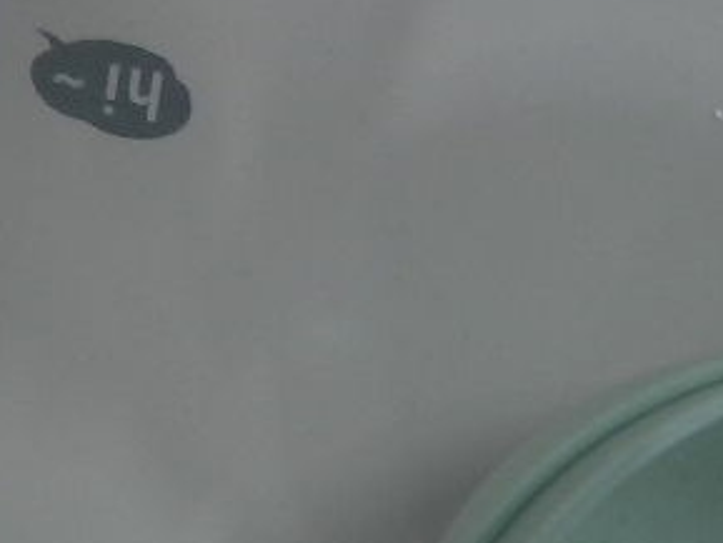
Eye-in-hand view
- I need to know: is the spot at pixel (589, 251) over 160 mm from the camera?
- Yes
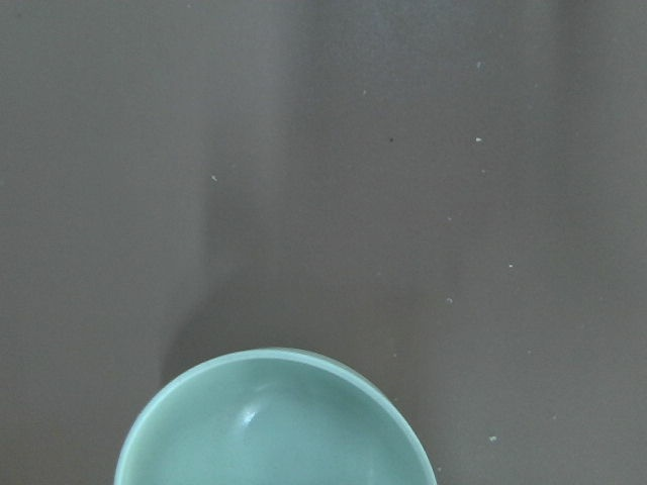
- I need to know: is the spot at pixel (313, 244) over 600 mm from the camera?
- No
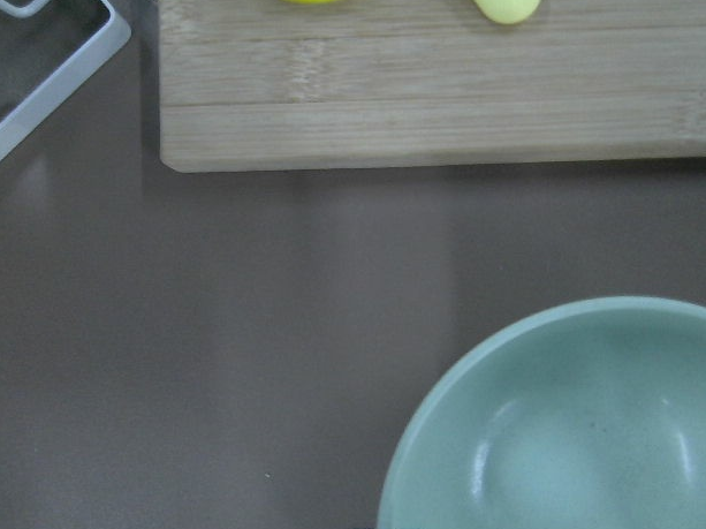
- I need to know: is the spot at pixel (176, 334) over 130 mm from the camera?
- Yes
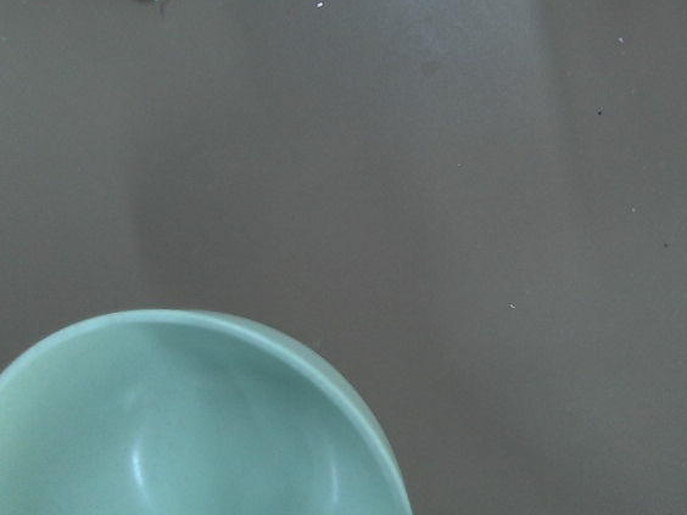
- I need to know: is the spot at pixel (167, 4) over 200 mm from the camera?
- Yes
